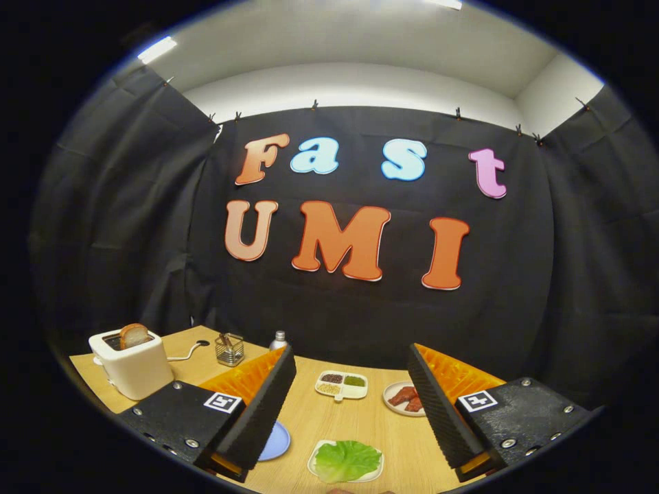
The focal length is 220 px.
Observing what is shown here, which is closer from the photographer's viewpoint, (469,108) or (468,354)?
(468,354)

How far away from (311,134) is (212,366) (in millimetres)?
1280

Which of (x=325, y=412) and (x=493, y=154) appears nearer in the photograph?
(x=325, y=412)

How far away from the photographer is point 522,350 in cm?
60.8

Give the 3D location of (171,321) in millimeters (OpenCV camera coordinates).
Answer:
(-932, 470, 993)

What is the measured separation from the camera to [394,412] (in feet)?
1.364

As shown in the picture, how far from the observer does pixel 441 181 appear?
2.791 feet

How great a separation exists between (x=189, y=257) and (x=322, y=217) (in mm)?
846

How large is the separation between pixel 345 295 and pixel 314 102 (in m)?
1.500

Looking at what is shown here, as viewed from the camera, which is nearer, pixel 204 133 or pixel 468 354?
pixel 468 354

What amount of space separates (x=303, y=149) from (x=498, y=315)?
1.273 m

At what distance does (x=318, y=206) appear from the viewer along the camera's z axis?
94.8 centimetres

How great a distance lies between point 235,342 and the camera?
2.219ft

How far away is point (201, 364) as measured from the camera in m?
0.561

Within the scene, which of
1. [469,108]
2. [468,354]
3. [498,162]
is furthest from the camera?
[469,108]

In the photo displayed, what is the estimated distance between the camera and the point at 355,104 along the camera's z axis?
4.120 ft

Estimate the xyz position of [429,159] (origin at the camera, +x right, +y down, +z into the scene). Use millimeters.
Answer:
(443, -467, 885)

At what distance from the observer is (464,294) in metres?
0.748

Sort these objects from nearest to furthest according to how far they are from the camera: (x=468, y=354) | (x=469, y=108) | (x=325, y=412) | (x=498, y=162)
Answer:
1. (x=325, y=412)
2. (x=468, y=354)
3. (x=498, y=162)
4. (x=469, y=108)

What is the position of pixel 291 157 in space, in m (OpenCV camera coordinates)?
(-0.204, -0.524, 1.061)

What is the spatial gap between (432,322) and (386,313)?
0.187 metres

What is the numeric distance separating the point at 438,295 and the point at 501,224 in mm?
462

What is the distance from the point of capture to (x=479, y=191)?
80.7cm
